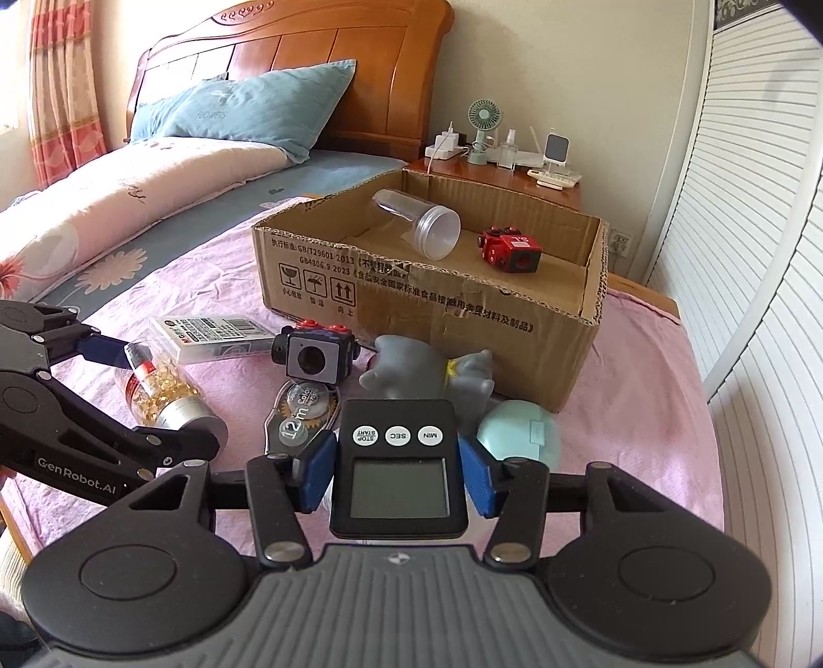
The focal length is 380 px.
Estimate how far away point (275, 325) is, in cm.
30.2
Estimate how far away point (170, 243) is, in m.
0.60
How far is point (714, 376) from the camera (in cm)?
49.0
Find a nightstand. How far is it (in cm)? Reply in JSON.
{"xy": [489, 174], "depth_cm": 95.8}
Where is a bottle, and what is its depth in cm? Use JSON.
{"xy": [507, 156], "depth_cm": 101.8}
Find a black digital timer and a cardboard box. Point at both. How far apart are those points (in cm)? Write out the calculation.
Black digital timer: at (398, 474), depth ≈ 11.5 cm
Cardboard box: at (333, 258), depth ≈ 24.8 cm
Gap across the image ≈ 10.9 cm
Depth gap = 24.8 - 11.5 = 13.3 cm
Straight-line distance = √(gap across the image² + depth gap²) = √(10.9² + 13.3²) = 17.2 cm
